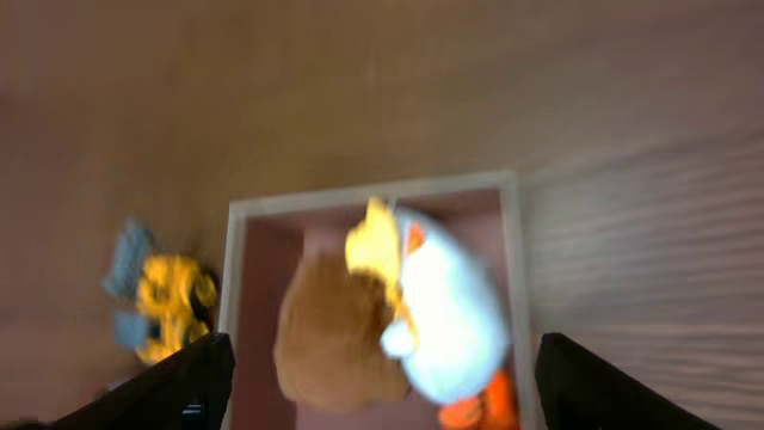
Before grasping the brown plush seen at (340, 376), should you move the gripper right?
No.
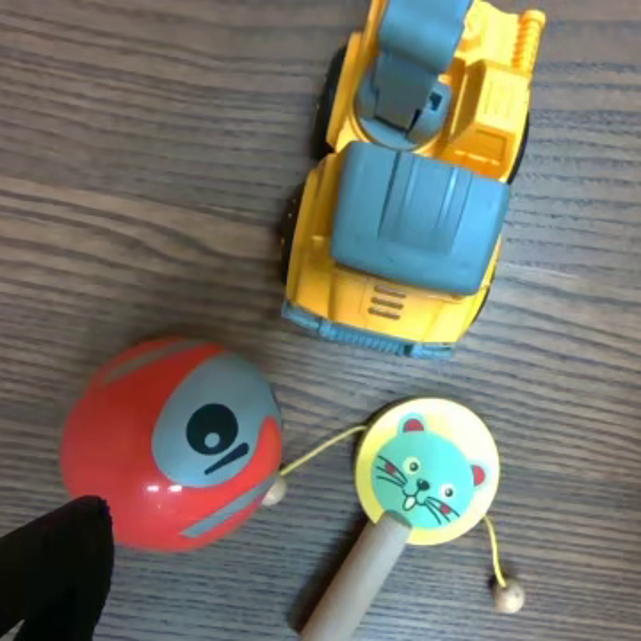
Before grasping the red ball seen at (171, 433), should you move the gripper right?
No.
